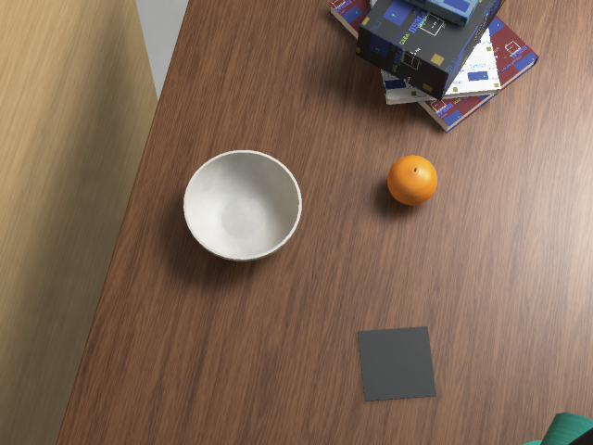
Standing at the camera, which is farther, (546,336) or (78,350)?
(78,350)

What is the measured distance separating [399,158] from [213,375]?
1.112 ft

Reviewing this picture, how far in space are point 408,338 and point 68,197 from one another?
0.65 metres

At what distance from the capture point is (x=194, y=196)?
1276 mm

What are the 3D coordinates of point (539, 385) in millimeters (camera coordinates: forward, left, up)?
(1232, -280, -187)

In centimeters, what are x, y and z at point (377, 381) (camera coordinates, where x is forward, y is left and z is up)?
(122.9, -9.3, -18.2)

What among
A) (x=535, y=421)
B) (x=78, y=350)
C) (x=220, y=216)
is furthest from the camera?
(x=78, y=350)

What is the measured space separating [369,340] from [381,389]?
5.9 centimetres

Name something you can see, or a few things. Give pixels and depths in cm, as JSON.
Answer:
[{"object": "tile", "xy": [397, 363], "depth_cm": 123.6}]

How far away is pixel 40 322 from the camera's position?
1.64 m

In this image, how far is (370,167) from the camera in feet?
4.35

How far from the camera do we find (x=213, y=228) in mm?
1288

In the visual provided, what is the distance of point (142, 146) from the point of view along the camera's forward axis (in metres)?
2.08

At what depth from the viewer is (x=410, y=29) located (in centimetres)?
127.9

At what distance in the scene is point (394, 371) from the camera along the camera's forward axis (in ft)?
4.05

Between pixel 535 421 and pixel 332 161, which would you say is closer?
pixel 535 421

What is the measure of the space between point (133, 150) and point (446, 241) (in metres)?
0.89

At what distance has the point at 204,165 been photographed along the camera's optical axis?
1269mm
